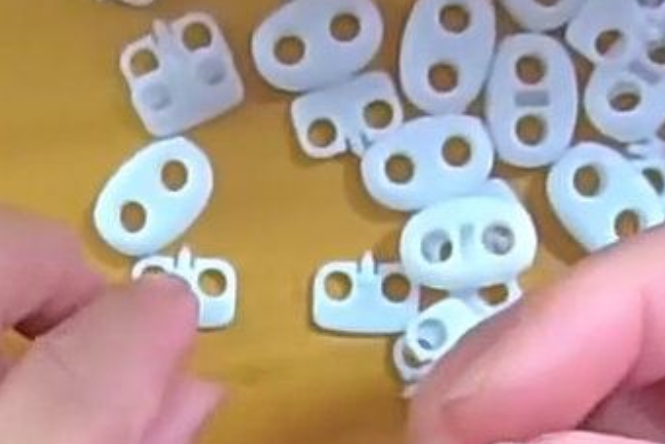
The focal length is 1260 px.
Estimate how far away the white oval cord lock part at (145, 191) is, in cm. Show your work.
Opposite edges: (202, 150), (106, 246)
Physical size ≈ 2.3 cm
Size in pixels = √((202 − 106)² + (246 − 150)²) = 136 px
Depth = focal length × physical size ÷ size in pixels = 1260 × 2.3 ÷ 136 = 21.3 cm
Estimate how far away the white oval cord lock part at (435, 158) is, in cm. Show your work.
Opposite edges: (362, 182), (491, 141)
Physical size ≈ 2.3 cm
Size in pixels = √((491 − 362)² + (182 − 141)²) = 135 px
Depth = focal length × physical size ÷ size in pixels = 1260 × 2.3 ÷ 135 = 21.5 cm
